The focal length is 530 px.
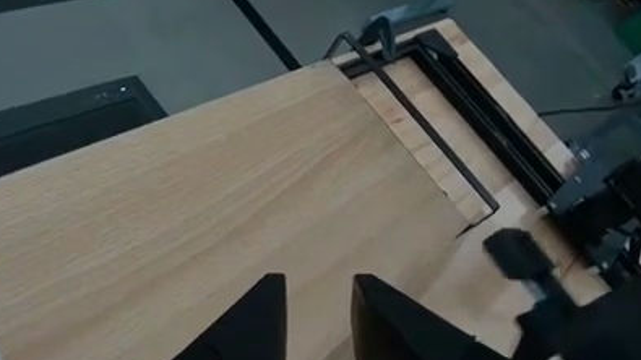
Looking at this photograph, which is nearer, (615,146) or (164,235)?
(164,235)

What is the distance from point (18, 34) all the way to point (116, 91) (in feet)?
2.863

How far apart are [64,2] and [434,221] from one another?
174.5 centimetres

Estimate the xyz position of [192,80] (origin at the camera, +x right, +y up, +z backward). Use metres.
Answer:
(-0.455, 0.350, -1.844)

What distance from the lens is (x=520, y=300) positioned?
677 millimetres

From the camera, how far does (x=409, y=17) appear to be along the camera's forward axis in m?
2.631

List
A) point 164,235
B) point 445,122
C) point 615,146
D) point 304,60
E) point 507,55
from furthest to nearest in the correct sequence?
point 507,55
point 615,146
point 304,60
point 445,122
point 164,235

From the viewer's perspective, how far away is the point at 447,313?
0.602 m

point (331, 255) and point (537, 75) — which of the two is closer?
point (331, 255)

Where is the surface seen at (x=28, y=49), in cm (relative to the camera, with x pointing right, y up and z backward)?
(-90.7, 40.6, -157.8)

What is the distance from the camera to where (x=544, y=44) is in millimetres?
3321

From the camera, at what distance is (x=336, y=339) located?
0.340m

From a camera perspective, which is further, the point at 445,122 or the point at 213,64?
the point at 213,64

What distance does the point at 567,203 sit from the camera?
31.63 inches

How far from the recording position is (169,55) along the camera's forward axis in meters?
1.855

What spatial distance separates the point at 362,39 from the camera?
818 millimetres

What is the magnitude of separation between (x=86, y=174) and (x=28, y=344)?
11.0 centimetres

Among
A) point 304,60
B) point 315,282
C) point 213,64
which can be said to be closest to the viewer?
point 315,282

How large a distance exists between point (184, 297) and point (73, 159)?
0.111 meters

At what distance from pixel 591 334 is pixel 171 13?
197.6 cm

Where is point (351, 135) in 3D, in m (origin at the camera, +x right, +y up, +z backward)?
(0.025, 0.038, -0.457)

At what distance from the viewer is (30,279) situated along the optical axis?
0.268 m

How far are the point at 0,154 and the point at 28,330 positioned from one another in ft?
2.177
